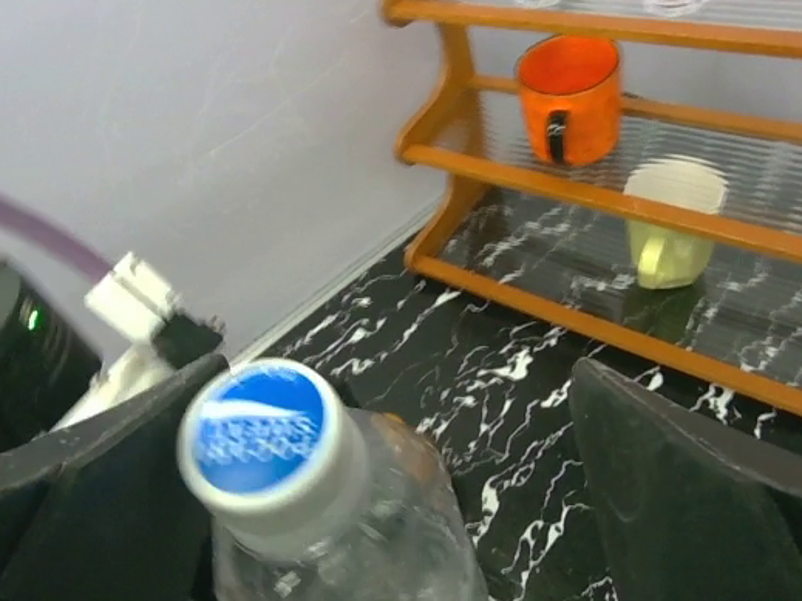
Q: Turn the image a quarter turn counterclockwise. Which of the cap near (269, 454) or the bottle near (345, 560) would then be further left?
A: the cap
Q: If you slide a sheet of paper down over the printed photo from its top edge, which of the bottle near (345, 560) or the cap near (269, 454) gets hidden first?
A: the cap
